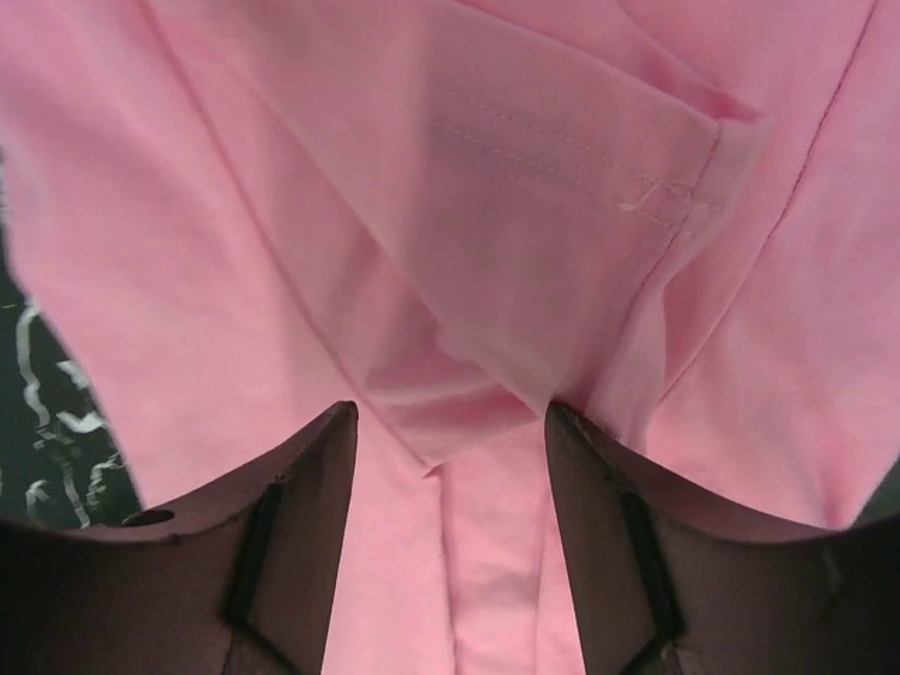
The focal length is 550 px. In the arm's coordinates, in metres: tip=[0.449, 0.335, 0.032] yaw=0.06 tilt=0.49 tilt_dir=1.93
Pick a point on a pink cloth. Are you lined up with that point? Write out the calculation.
Pink cloth: pixel (447, 214)
Spot straight below the gripper: (454, 398)
Error right in the image ≈ -0.001 m
Error up in the image ≈ 0.053 m
Image right, in the arm's axes = (cos(yaw), sin(yaw)) = (cos(0.06), sin(0.06)) = (0.998, 0.060)
Image up, in the arm's axes = (-sin(yaw), cos(yaw)) = (-0.060, 0.998)
Move = error right × image right + error up × image up = -0.001 × (0.998, 0.060) + 0.053 × (-0.060, 0.998) = (-0.004, 0.053) m
New position = tip + move = (0.449, 0.335) + (-0.004, 0.053) = (0.445, 0.388) m
Length of the move = √((-0.004)² + 0.053²) = 0.053 m
Lined up (within 0.02 m)? 0.053 ≥ 0.02, so no
